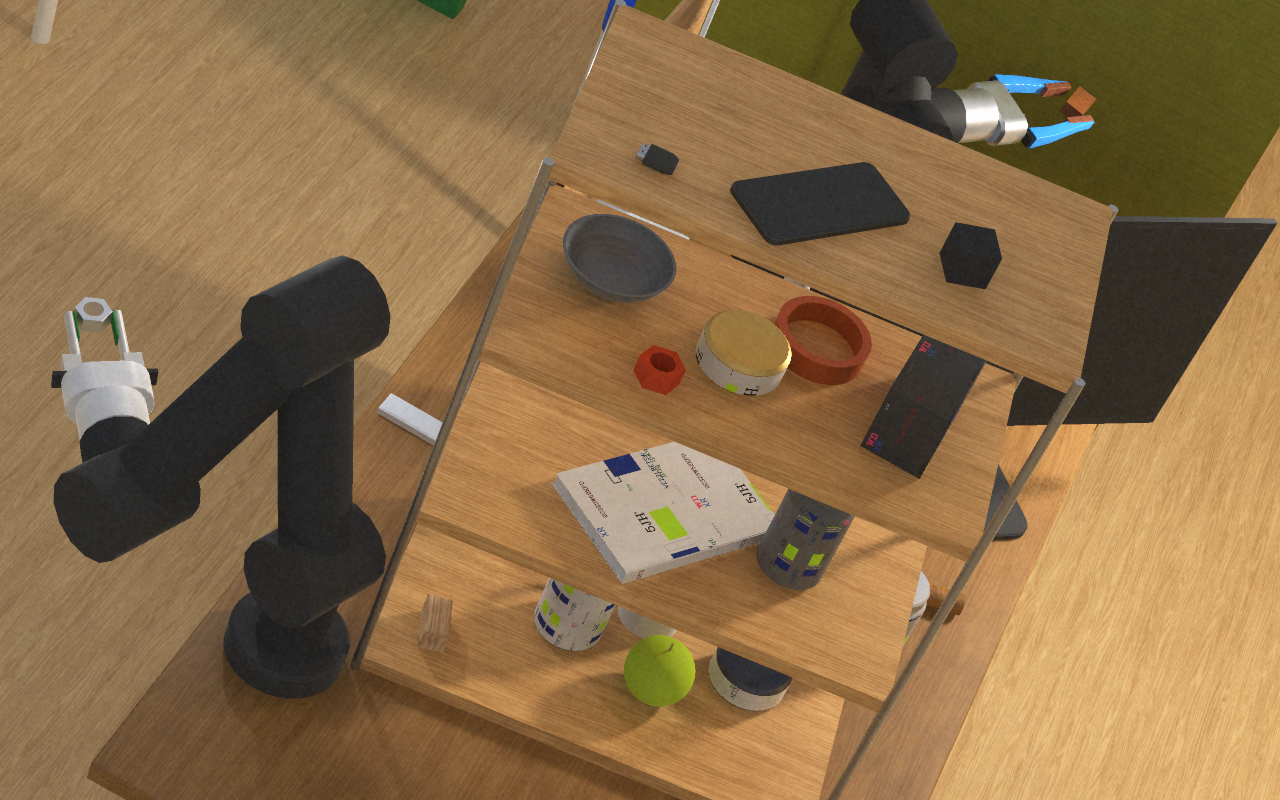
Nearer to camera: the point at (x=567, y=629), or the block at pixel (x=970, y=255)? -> the block at pixel (x=970, y=255)
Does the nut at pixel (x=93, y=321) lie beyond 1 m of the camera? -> yes
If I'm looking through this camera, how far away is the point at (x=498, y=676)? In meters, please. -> approx. 2.93 m
